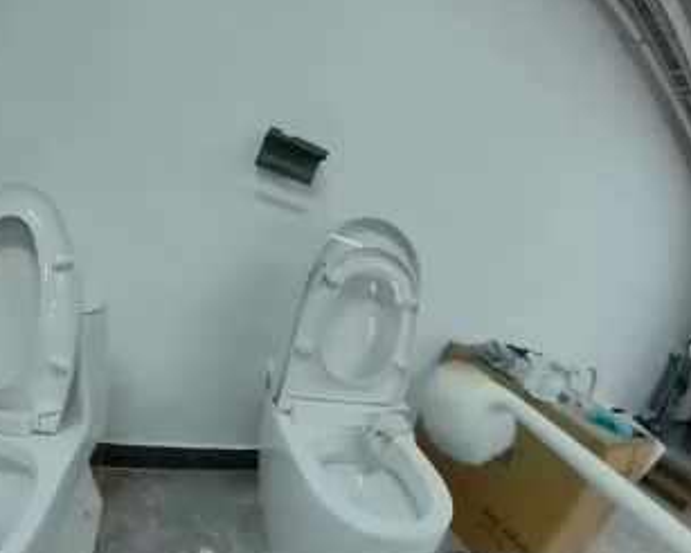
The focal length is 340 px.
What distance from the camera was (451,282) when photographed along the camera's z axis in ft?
4.46

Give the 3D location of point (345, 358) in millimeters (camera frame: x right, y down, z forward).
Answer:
(-6, 236, 997)

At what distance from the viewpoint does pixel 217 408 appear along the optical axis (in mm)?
1142

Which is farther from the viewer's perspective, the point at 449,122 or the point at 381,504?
the point at 449,122

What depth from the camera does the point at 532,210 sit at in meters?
1.43

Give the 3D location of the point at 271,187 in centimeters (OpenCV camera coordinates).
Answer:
(-22.3, -26.6, 109.5)

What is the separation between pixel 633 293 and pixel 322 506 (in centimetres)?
247.5

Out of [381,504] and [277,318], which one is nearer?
[381,504]

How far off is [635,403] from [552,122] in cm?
280.5

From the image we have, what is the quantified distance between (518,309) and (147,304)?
58.95 inches

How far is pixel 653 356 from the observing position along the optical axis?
2.25 m

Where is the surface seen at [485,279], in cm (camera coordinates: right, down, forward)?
(59.2, -0.6, 141.4)

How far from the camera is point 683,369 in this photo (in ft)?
7.80

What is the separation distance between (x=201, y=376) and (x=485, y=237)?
1.18m

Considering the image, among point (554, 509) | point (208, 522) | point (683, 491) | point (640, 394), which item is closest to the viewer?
point (554, 509)

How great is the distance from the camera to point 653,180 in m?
1.72

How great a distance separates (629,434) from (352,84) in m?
1.45

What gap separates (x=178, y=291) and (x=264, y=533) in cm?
77.9

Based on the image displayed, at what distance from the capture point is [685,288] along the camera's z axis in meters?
2.21

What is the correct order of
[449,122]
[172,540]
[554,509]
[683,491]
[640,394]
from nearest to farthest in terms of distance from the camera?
[554,509] < [172,540] < [449,122] < [683,491] < [640,394]

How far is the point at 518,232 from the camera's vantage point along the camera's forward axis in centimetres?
142.9

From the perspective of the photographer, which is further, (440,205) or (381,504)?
(440,205)

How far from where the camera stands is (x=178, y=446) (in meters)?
1.11
